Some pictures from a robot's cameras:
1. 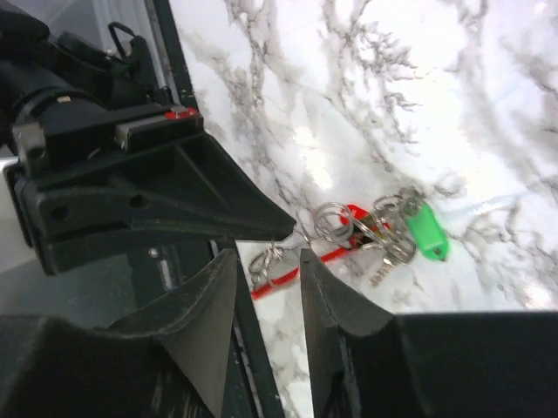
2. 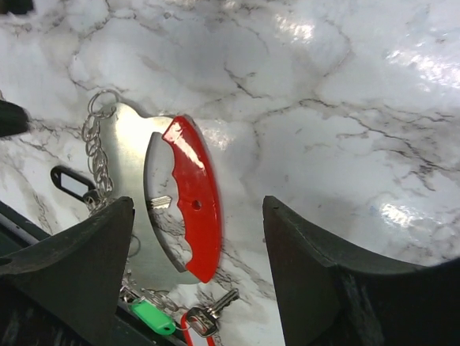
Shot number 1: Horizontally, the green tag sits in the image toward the right.
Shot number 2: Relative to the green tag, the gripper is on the right.
